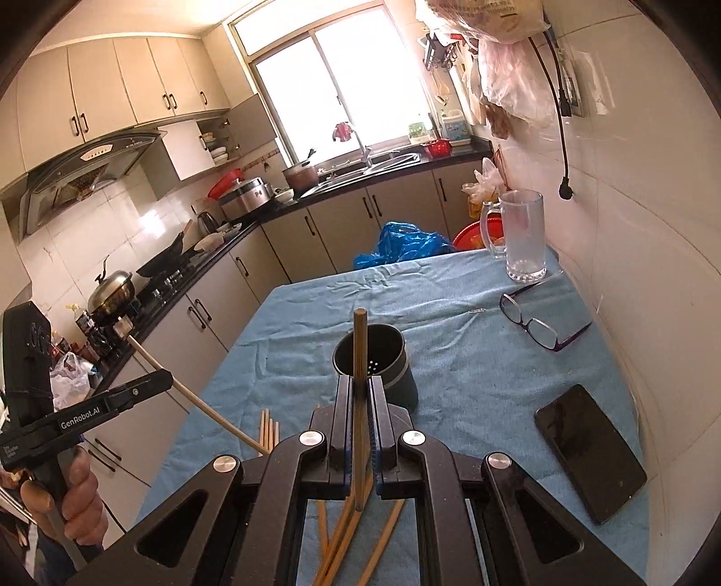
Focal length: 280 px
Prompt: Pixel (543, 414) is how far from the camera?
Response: 24.1cm

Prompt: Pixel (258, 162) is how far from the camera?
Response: 186.4cm

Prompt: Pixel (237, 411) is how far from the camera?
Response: 42.1cm

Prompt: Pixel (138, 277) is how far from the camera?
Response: 121.2cm

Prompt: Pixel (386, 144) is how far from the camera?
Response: 170.7cm

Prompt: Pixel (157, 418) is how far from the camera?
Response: 83.3cm

